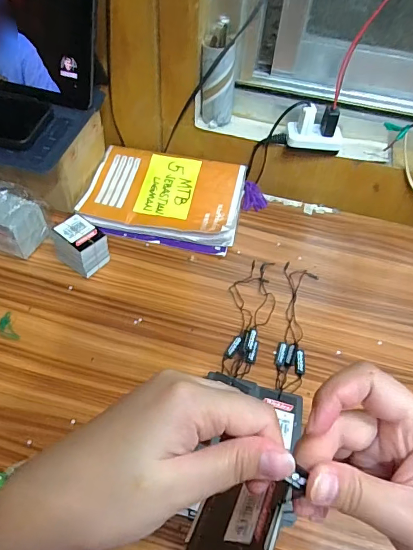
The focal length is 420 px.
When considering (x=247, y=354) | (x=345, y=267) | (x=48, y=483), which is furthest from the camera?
(x=345, y=267)

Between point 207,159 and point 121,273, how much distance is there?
0.714 feet

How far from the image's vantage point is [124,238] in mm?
532

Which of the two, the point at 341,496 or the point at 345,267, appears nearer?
the point at 341,496

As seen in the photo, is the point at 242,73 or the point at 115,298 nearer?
the point at 115,298

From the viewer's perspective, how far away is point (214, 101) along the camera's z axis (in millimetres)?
553

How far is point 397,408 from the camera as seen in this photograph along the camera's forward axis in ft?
0.612

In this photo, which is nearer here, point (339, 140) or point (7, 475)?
point (7, 475)

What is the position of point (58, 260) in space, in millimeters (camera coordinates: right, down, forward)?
(-180, -18, 509)

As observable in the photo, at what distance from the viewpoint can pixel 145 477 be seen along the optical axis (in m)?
0.165

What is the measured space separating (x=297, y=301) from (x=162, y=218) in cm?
20.4

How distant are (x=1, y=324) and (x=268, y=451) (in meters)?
0.363

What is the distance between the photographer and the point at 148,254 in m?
0.525

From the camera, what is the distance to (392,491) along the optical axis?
0.179 meters

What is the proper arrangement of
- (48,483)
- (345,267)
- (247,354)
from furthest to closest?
(345,267), (247,354), (48,483)

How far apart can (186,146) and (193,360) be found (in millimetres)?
316

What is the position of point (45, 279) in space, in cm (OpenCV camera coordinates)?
(-18.9, 0.5, 48.9)

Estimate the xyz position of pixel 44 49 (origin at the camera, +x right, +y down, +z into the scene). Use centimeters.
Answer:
(-18.8, -26.2, 48.3)

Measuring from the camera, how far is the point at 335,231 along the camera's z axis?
1.863 feet

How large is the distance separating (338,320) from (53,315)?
322mm

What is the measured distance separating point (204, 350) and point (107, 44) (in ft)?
1.234

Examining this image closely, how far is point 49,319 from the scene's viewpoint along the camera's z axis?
0.456m

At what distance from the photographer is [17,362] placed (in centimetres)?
42.7
